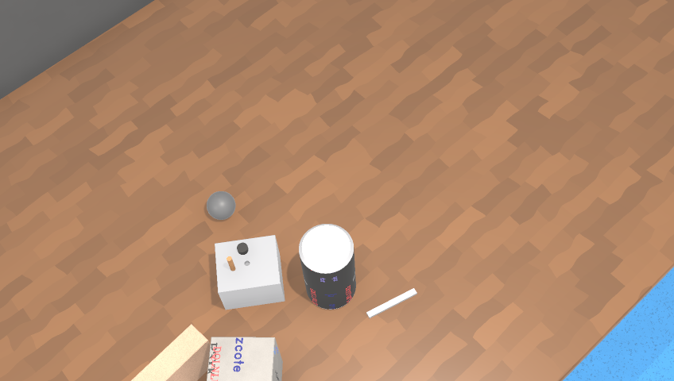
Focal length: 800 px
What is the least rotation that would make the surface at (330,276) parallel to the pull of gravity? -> 1 degree
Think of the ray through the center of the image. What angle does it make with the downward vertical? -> 30 degrees
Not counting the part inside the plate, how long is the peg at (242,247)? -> 0.7 centimetres
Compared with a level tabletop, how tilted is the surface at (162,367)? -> 0 degrees
